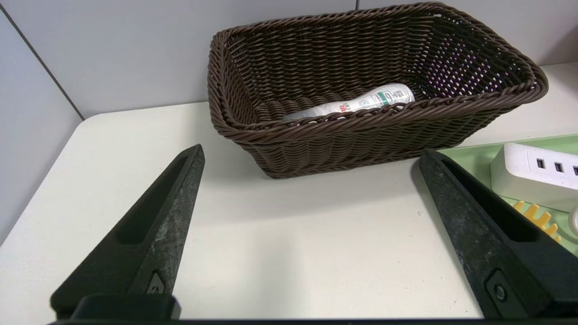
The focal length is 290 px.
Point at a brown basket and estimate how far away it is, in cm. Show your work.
Pixel: (361, 131)
Endpoints: (209, 109), (534, 63)
Size in the image = √((534 − 209)² + (109 − 63)²) = 328 px
Actual size ≈ 29.7 cm
Depth = focal length × actual size / size in the image = 290 × 29.7 / 328 = 26.3 cm
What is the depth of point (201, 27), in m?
0.356
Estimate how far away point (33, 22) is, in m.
0.334
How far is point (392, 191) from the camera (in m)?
0.298
